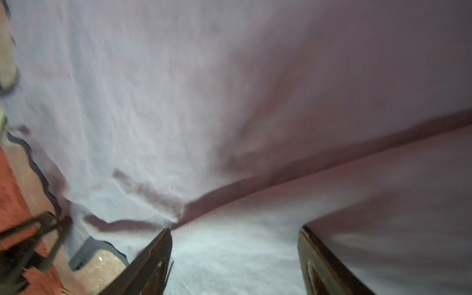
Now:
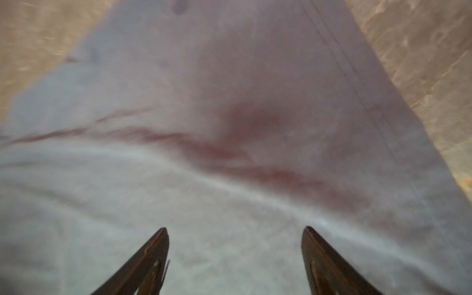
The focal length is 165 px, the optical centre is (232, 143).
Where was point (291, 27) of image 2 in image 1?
out of view
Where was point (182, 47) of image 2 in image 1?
out of view
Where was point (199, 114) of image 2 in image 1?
out of view
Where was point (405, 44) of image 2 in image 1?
out of view
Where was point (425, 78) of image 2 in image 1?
out of view
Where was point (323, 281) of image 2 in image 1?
on the gripper
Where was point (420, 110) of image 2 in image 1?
out of view
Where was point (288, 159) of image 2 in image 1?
out of view
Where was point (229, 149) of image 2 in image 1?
out of view
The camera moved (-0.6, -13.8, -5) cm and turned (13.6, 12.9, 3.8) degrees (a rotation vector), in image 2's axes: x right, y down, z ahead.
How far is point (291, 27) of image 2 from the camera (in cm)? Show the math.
In image 1: out of view, so can't triangulate
Depth ≈ 12.7 cm
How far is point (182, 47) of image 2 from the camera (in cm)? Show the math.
In image 1: out of view, so can't triangulate
Depth ≈ 15.0 cm
